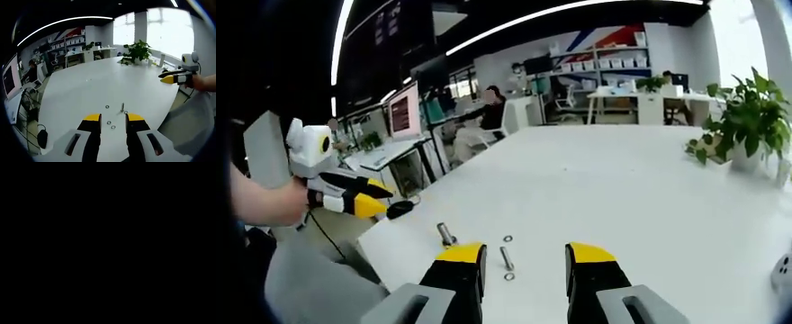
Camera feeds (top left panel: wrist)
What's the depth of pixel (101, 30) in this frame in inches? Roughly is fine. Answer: 171 inches
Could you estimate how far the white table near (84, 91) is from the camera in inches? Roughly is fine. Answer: 19 inches
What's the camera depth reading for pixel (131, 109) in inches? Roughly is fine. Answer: 13 inches
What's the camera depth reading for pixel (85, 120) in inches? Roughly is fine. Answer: 3 inches
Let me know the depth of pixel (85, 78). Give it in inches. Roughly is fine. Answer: 25 inches
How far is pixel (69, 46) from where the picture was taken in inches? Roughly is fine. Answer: 149 inches
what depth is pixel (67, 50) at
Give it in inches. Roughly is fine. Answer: 149 inches
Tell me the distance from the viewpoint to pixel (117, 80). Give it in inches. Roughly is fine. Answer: 23 inches
